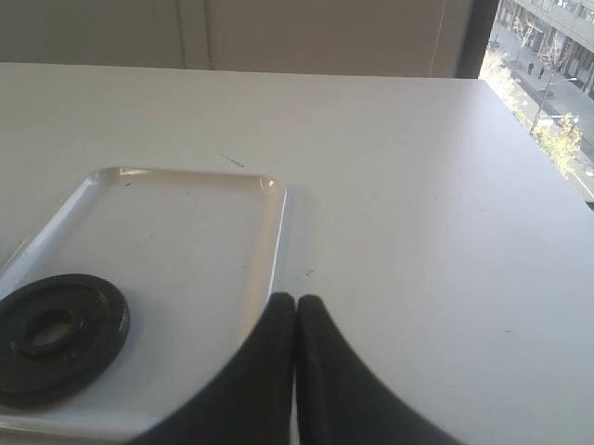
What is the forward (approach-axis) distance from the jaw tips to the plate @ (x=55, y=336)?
15.2 centimeters forward.
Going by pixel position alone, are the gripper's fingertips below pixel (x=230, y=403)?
No.
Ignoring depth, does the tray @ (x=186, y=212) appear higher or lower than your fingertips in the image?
In the image, the tray @ (x=186, y=212) appears higher than the fingertips.
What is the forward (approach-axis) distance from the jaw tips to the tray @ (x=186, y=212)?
28.0 centimeters forward.
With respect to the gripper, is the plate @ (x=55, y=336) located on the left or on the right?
The plate @ (x=55, y=336)? left.
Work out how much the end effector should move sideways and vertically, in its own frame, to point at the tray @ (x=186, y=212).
Go 9.5 centimeters left and 7.9 centimeters down.
